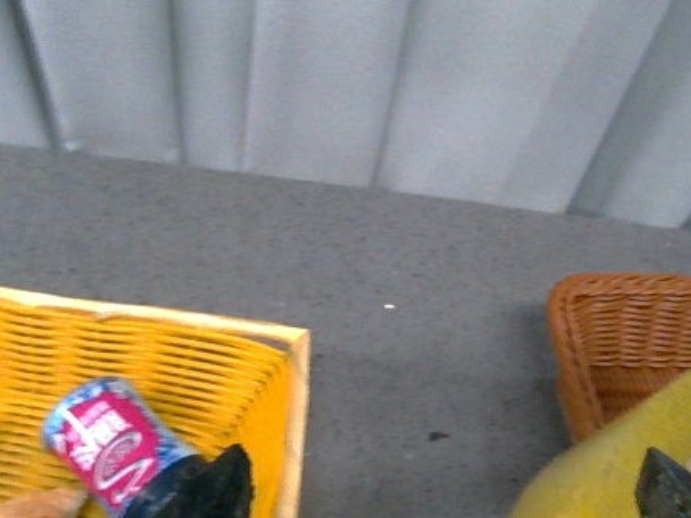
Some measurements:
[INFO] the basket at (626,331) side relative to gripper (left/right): right
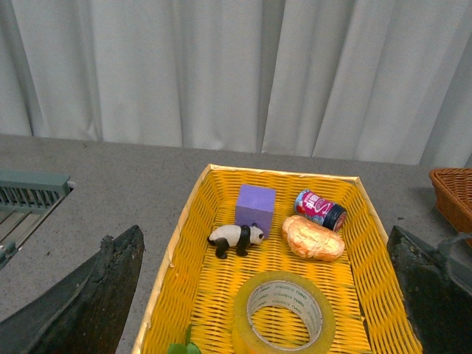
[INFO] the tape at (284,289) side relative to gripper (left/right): right
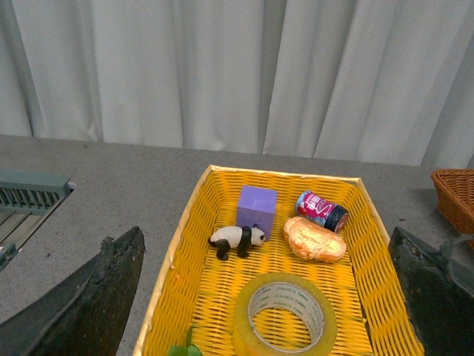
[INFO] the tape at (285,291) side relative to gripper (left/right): right
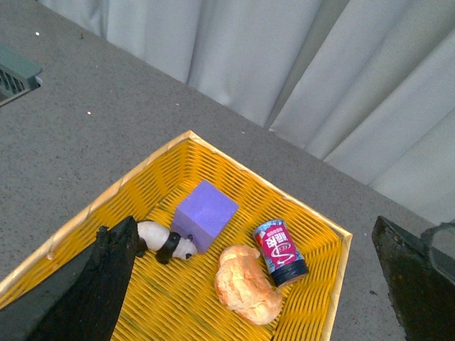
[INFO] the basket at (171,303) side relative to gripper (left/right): left
